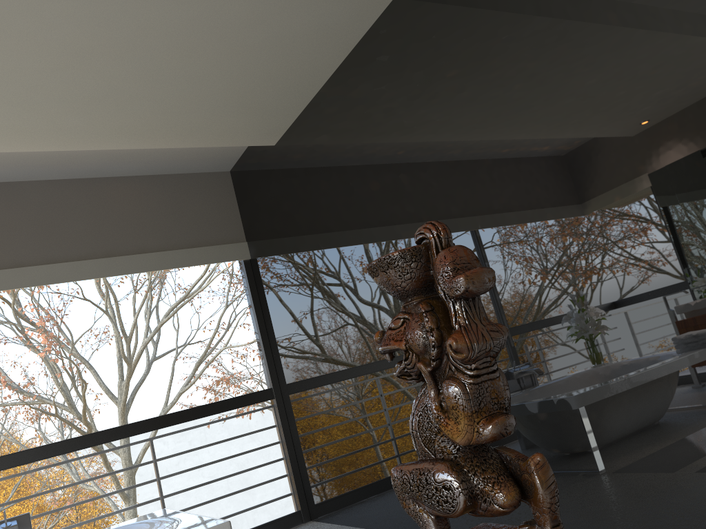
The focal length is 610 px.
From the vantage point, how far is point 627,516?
92.4 inches

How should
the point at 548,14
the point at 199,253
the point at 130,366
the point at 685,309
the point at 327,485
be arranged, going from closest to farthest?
the point at 685,309 < the point at 548,14 < the point at 327,485 < the point at 199,253 < the point at 130,366

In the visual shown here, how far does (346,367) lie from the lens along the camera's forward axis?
4.05 metres

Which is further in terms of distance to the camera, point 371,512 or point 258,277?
point 258,277

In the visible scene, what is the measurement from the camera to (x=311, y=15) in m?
3.13

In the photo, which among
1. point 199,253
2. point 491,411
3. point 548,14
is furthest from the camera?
point 199,253

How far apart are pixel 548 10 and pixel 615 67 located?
39cm

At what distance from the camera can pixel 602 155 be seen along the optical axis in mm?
2250

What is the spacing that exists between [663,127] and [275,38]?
6.61 feet

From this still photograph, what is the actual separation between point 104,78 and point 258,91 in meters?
0.90

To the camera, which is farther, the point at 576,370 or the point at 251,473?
the point at 251,473

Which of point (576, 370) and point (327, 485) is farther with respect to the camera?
point (327, 485)

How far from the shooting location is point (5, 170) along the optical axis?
432 cm

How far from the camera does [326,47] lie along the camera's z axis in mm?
3457

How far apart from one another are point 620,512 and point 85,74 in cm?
316

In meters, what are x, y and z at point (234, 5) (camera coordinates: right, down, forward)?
(-0.56, -1.20, 2.89)

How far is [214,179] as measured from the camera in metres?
5.30

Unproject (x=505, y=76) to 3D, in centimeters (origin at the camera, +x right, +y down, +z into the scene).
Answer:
(65, -77, 259)

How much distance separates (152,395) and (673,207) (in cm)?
546

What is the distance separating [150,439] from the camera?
7.57 m

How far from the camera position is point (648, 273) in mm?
2152

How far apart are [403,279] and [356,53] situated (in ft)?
10.4

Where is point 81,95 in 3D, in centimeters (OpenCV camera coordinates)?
(-146, -88, 328)
